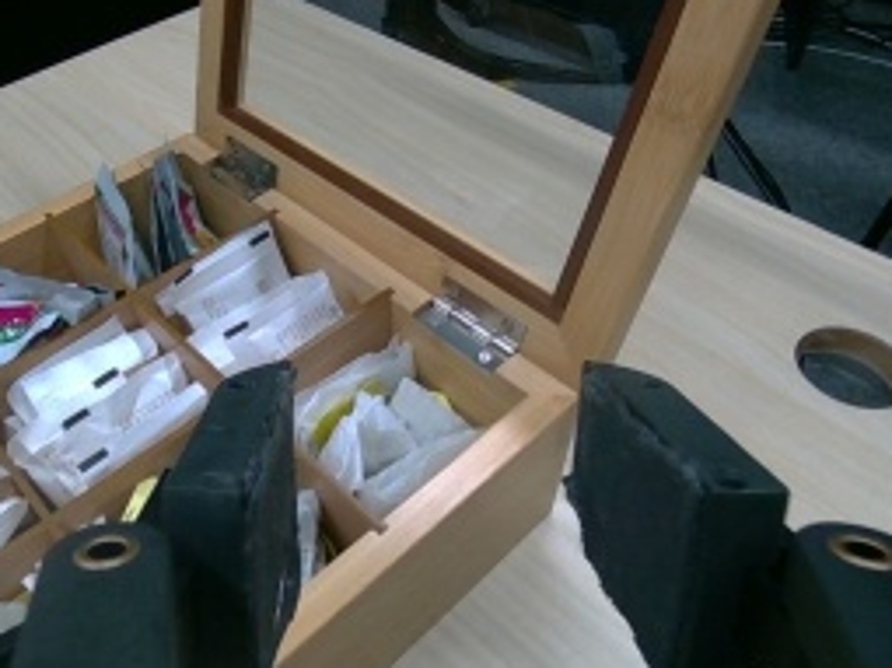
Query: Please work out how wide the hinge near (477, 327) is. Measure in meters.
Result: ~0.020 meters
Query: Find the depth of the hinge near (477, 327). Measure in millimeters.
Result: ~270 millimeters
